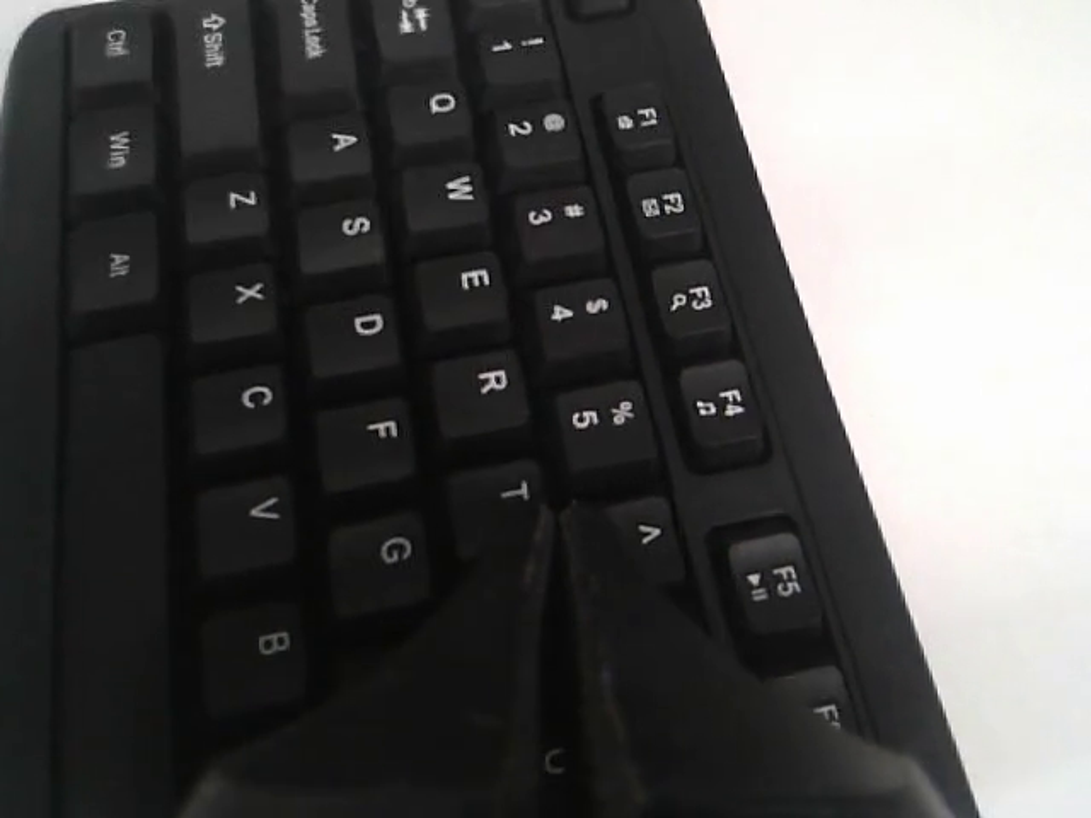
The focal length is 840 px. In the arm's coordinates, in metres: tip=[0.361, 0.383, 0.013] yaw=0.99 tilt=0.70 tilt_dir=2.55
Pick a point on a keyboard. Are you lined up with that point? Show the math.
Keyboard: pixel (377, 280)
Where the gripper would land if it went straight down: (554, 613)
Gap right in the picture ≈ -0.030 m
Gap up in the picture ≈ 0.055 m
Picture right, in the arm's axes = (cos(yaw), sin(yaw)) = (cos(0.99), sin(0.99)) = (0.549, 0.836)
Picture up, in the arm's axes = (-sin(yaw), cos(yaw)) = (-0.836, 0.549)
Move = gap right × picture right + gap up × picture up = -0.030 × (0.549, 0.836) + 0.055 × (-0.836, 0.549) = (-0.062, 0.005) m
Goal = tip + move = (0.361, 0.383) + (-0.062, 0.005) = (0.299, 0.388) m
Length of the move = √((-0.062)² + 0.005²) = 0.062 m
Lined up (within 0.02 m)? 0.062 ≥ 0.02, so no
